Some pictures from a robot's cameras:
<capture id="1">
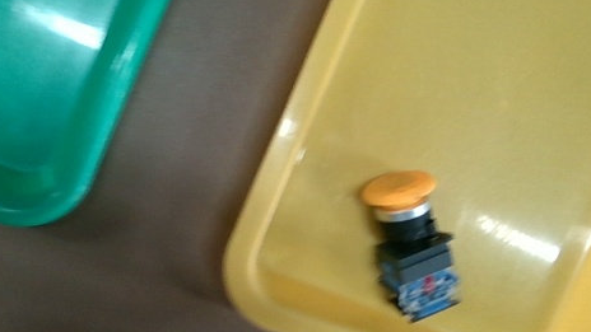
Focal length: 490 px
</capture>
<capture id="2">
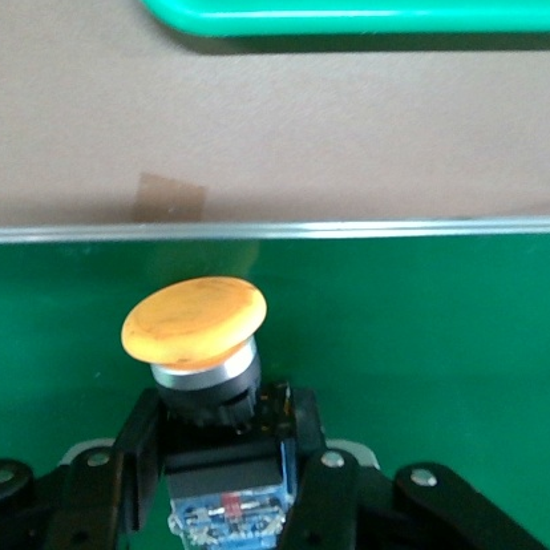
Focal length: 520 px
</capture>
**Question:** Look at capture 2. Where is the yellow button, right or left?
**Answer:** left

